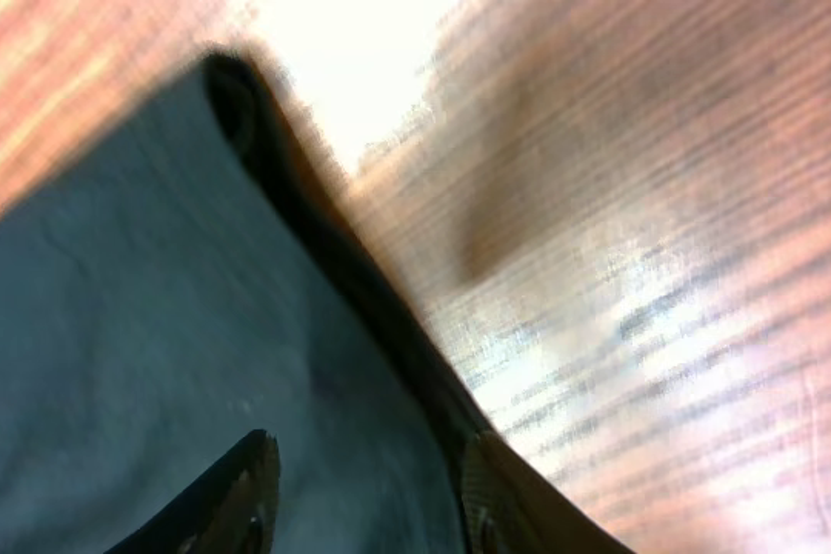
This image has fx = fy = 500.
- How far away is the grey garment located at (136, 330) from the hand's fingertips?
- ~0.090 metres
